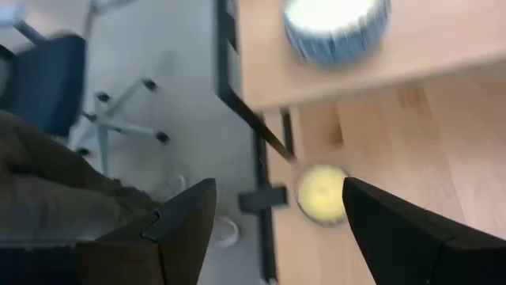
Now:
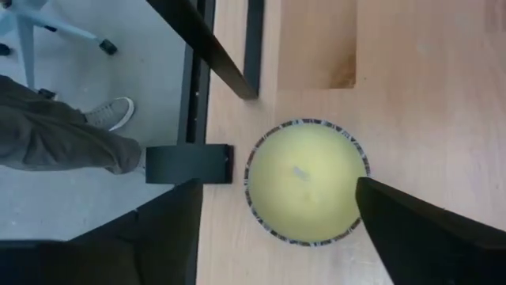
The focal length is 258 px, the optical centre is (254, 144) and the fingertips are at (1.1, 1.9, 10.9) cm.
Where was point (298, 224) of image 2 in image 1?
[326, 213]
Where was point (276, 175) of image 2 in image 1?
[310, 194]
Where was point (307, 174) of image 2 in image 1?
[325, 191]
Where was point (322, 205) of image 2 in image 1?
[335, 204]
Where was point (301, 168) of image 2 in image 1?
[322, 189]
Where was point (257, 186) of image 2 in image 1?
[303, 200]
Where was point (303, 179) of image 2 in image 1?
[325, 193]
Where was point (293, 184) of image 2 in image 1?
[320, 196]
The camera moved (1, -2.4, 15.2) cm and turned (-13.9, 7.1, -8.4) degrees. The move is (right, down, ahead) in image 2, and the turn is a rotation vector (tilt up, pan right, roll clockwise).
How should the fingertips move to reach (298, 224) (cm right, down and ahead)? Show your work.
Match in image 1: (326, 213)
Lens distortion: small
Without the rotation = (326, 213) rotated by (13.9, -7.1, 8.4) degrees = (285, 155)
Shift in y = 155 - 224 = -69 px
Pixels from centre = 155 - 144 = 11 px
Depth = (focal length · move down - pixels from centre · move ahead) / shift = (258 · (-2.4) - 11 · 15.2) / (-69) = (-619.2 - 167.2) / (-69) = -786.4 / (-69) = 11.4 cm
Right of the camera = (x - centre x) · depth / focal length = (298 - 254) · 11.4 / 258 = 1.9 cm
Down from the camera = (y - centre y) · depth / focal length = (224 - 144) · 11.4 / 258 = 3.5 cm
Offset = (right, down, depth) - fingertips = (1.9, 3.5, 11.4) - (1.1, 1.9, 10.9) = (0.8, 1.6, 0.5) cm
Between the fingers? maybe
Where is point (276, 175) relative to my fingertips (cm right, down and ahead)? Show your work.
Match in image 1: (310, 194)
Lens distortion: small
Without the rotation = (310, 194) rotated by (13.9, -7.1, 8.4) degrees = (273, 136)
Shift in y = 136 - 175 = -39 px
Pixels from centre = 136 - 144 = -8 px
Depth = (focal length · move down - pixels from centre · move ahead) / shift = (258 · (-2.4) - (-8) · 15.2) / (-39) = (-619.2 - (-121.6)) / (-39) = -497.6 / (-39) = 12.8 cm
Right of the camera = (x - centre x) · depth / focal length = (276 - 254) · 12.8 / 258 = 1.1 cm
Down from the camera = (y - centre y) · depth / focal length = (175 - 144) · 12.8 / 258 = 1.5 cm
Offset = (right, down, depth) - fingertips = (1.1, 1.5, 12.8) - (1.1, 1.9, 10.9) = (0.0, -0.4, 1.9) cm
Between the fingers? no
